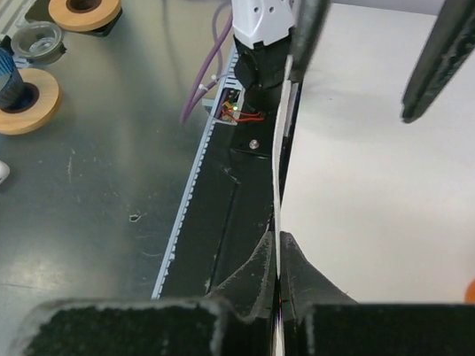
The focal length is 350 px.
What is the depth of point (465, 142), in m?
0.537
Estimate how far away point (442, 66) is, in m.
0.090
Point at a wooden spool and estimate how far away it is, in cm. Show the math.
Pixel: (81, 7)
Edge pixels: (49, 8), (120, 8)
Span in pixels = 120 − 49 = 71 px
Actual span ≈ 11.8 cm
Depth = focal length × actual span ÷ span in pixels = 350 × 11.8 ÷ 71 = 58.2 cm
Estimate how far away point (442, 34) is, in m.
0.087
